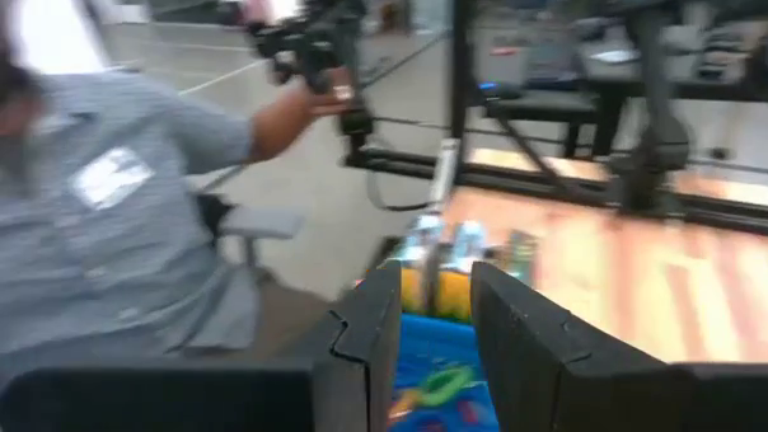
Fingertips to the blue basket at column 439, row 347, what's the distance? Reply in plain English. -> Distance from the claw tips to the blue basket is estimated at 28 centimetres.
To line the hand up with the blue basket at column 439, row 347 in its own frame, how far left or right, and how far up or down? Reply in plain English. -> Aligning the claw with the blue basket at column 439, row 347 in the end effector's frame takes 2 centimetres to the right and 19 centimetres down.
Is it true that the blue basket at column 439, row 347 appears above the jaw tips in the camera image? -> No.
